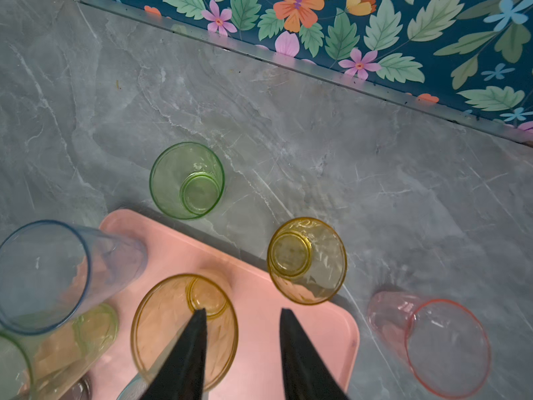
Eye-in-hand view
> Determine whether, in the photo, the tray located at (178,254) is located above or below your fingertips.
The tray located at (178,254) appears above the fingertips in the photo.
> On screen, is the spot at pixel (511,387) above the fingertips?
No.
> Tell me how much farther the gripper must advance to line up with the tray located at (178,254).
I'd say 187 millimetres.
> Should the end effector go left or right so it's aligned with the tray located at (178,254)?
Confirmed: left.
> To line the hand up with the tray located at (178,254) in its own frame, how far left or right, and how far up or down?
Shift 85 millimetres to the left and 129 millimetres down.
